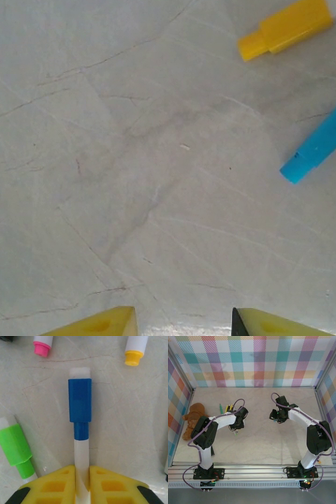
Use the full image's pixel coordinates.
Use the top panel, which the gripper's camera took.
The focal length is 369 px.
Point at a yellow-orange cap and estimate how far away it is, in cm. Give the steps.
Pixel: (291, 22)
Opposite edges: (283, 8), (301, 40)
Size in pixels = √((301 − 283)² + (40 − 8)²) = 37 px
Real size ≈ 1.4 cm
Depth = focal length × real size ÷ size in pixels = 369 × 1.4 ÷ 37 = 14.0 cm
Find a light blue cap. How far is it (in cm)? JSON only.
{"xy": [324, 139], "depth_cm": 13.9}
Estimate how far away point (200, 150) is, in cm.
17.0
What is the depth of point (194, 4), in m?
0.16
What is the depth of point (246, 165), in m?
0.16
